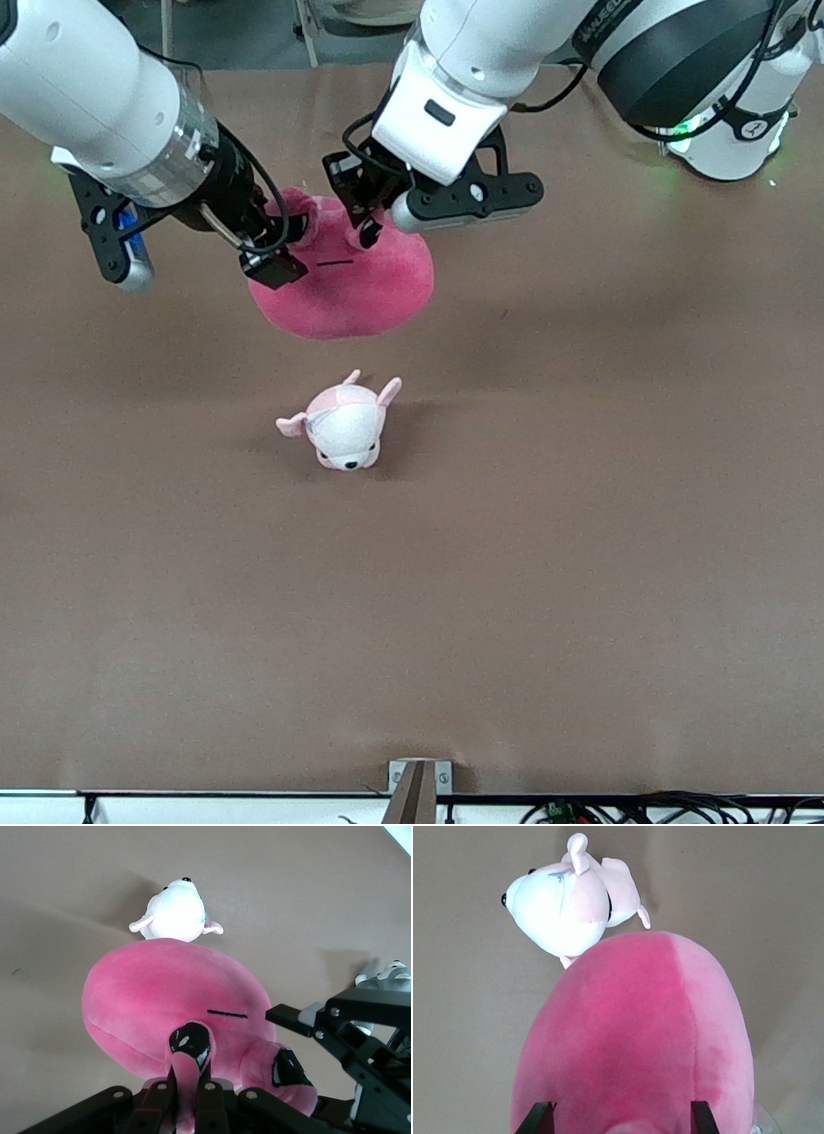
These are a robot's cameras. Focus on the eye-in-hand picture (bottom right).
> Please tell me the depth of the toy at (635, 1028) as seen from the camera.
A. 59 cm
B. 17 cm
C. 32 cm
D. 9 cm
B
> My hand camera: how far up or down to the toy at (635, 1028) from my aim?
A. down by 4 cm
B. up by 4 cm
B
